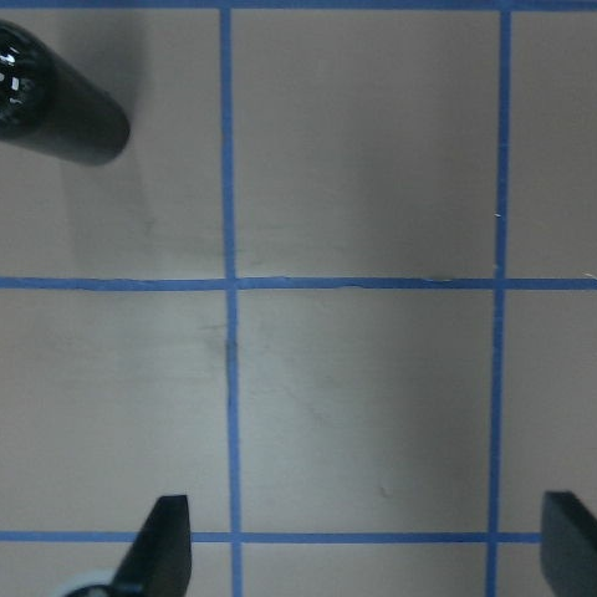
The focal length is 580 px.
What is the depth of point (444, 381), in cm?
52.4
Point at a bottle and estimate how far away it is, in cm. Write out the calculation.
Location: (3, 83)
Edge pixels: (3, 139), (32, 35)
Size in the image = √((32 − 3)² + (139 − 35)²) = 108 px
True size ≈ 6.6 cm
Distance = focal length × true size ÷ size in the image = 580 × 6.6 ÷ 108 = 35.4 cm
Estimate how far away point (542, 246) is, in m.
0.512
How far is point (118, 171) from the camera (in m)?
0.504
